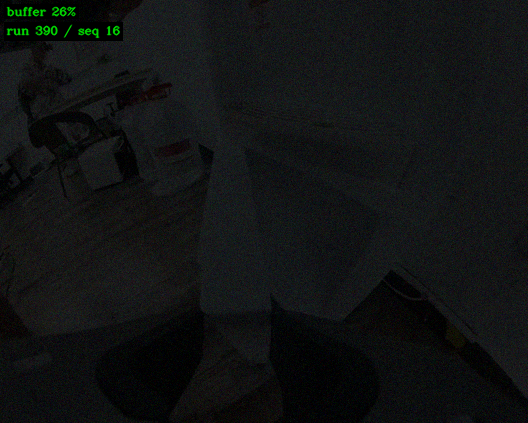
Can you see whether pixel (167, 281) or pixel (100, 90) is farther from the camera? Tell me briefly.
pixel (100, 90)
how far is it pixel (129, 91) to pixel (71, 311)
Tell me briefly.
Roughly 360.9 centimetres in a straight line.
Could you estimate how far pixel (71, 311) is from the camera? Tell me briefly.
Estimated at 34.6 centimetres.
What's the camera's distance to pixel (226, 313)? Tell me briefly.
9.5 centimetres from the camera.
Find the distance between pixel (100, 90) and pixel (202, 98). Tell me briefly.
I get 124.7 centimetres.
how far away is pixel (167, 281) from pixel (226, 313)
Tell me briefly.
It's about 49.6 centimetres.
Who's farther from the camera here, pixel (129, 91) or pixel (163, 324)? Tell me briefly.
The farther one is pixel (129, 91).
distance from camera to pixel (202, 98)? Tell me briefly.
Estimated at 87.0 centimetres.
